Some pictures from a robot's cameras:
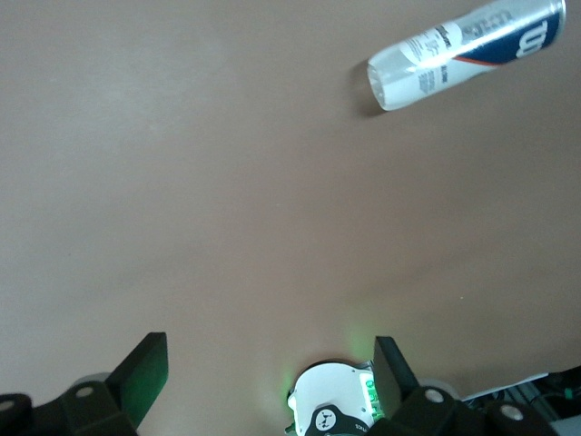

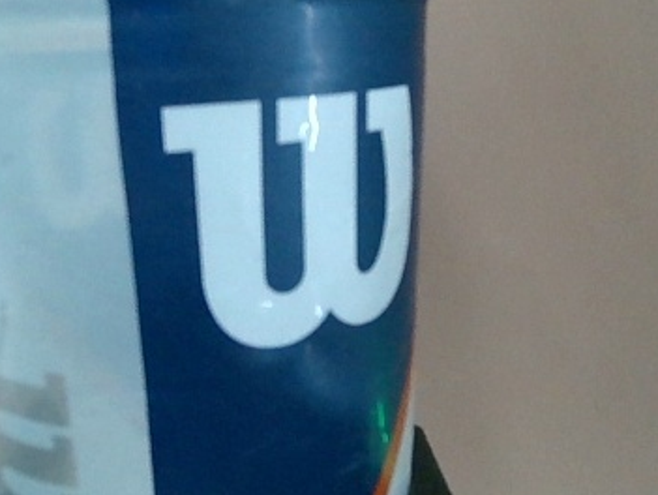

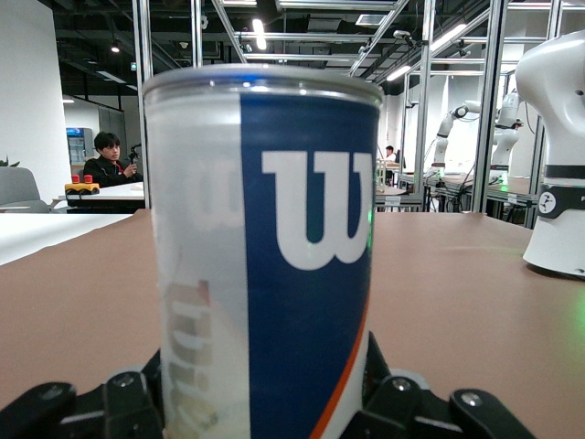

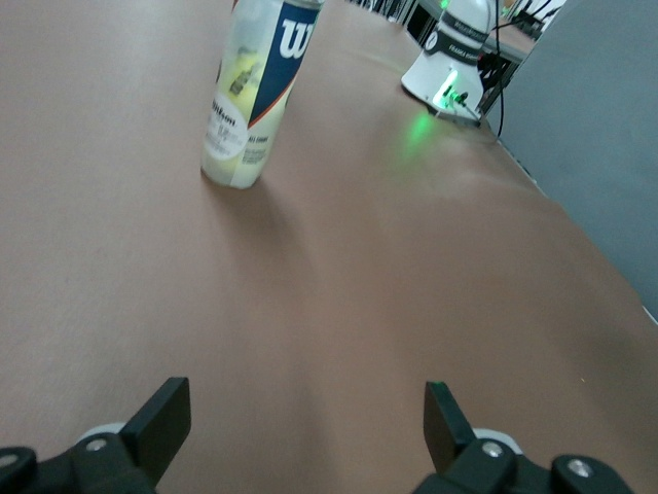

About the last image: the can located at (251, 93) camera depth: 14.9 inches
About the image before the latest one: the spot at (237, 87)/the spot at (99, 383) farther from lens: the spot at (99, 383)
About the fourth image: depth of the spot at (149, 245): 14.3 inches
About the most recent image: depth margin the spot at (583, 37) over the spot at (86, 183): 16.9 inches
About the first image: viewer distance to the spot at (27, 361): 26.5 inches
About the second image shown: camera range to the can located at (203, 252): 3.3 inches
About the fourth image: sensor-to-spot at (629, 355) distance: 21.5 inches
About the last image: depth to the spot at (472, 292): 19.9 inches
